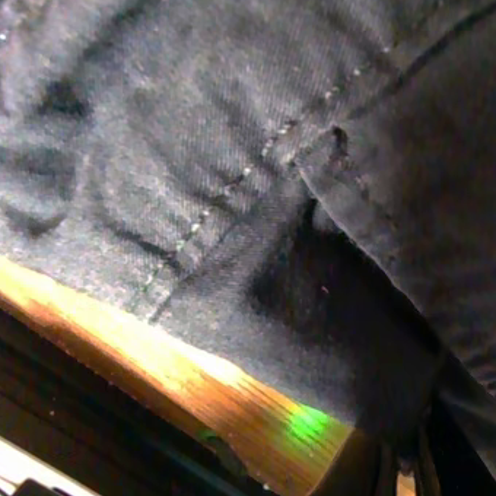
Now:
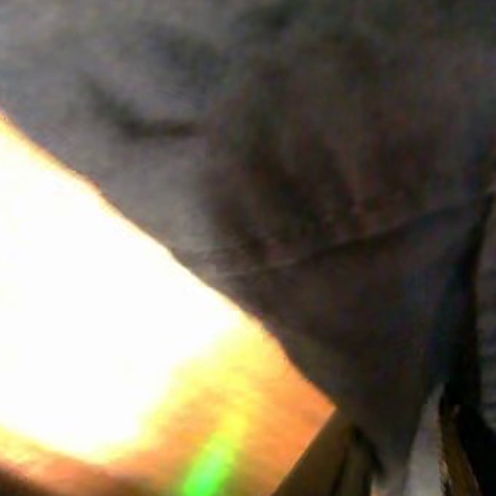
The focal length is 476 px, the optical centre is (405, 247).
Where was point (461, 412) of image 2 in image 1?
on the gripper
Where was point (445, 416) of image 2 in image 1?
on the gripper
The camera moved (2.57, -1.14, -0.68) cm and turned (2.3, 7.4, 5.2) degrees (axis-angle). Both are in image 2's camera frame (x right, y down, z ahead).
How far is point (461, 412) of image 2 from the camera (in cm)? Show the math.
Same point in image 1: it moves with the camera, so can't triangulate
Depth ≈ 7.9 cm
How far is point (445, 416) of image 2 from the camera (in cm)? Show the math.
Same point in image 1: it moves with the camera, so can't triangulate
Depth ≈ 8.1 cm
